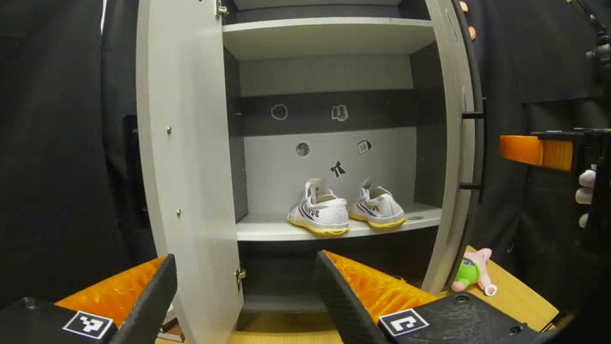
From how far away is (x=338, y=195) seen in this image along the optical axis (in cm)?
77.4

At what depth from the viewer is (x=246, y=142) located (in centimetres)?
71.8

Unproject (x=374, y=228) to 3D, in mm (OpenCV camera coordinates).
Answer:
(127, 116, 480)

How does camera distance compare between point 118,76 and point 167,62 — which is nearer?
point 167,62

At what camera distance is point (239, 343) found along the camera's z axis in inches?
20.05

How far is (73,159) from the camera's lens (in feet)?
2.163

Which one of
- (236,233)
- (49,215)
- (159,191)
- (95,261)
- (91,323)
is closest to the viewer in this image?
(91,323)

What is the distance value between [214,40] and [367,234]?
18.36 inches

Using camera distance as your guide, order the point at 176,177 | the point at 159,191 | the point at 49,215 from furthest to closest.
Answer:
the point at 49,215, the point at 176,177, the point at 159,191

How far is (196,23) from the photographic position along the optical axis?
11.81 inches

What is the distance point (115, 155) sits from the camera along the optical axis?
2.730 feet

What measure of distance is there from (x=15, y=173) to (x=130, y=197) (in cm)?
46.0

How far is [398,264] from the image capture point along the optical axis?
2.141ft

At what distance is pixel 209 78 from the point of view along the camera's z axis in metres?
0.363

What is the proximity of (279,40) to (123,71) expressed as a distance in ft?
2.210

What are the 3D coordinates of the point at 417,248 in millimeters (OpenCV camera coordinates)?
(311, 240, 684)

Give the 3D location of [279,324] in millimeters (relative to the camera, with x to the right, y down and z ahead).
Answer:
(-41, 432, 587)

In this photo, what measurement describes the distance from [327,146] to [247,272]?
424 millimetres

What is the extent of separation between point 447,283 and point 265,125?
2.041 feet

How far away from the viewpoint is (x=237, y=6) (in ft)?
1.919

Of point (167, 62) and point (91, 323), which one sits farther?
point (167, 62)

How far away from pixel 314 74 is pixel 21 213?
38.29 inches

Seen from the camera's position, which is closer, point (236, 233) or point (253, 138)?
point (236, 233)
